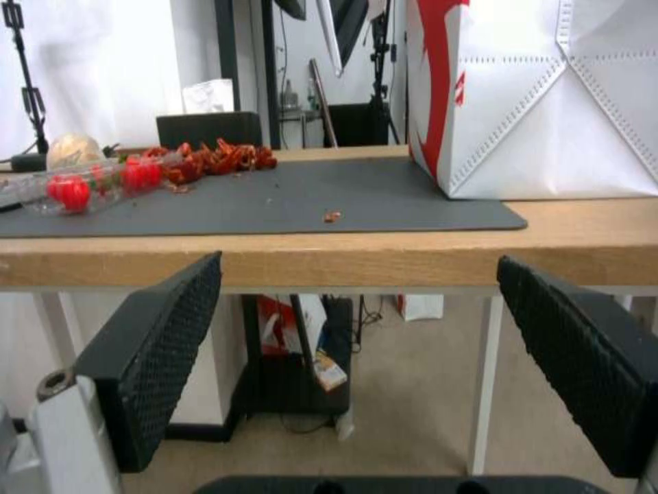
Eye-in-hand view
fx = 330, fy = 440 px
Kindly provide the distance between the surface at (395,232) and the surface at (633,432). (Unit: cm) 20.1 centimeters
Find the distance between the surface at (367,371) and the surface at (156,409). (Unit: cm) 141.0 centimeters
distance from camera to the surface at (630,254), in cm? 21.7 centimeters
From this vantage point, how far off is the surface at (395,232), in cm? 26.5 centimeters
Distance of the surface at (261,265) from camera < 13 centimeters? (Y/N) N
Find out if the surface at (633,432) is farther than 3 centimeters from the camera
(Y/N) Y
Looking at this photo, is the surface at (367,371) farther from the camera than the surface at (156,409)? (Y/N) Y
